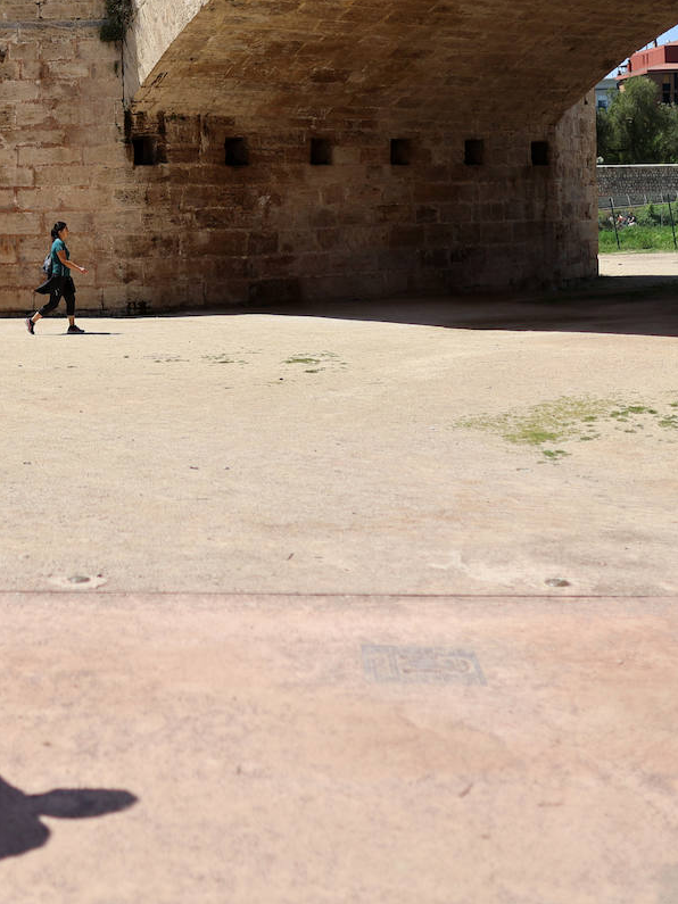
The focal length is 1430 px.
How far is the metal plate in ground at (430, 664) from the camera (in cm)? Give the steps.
Edge pixels: (362, 663), (481, 668)
Physical size ≈ 33.9 cm
Size in pixels = √((481 - 362)² + (668 - 663)²) = 119 px
Distance = focal length × physical size / size in pixels = 1430 × 33.9 / 119 = 407.4 cm
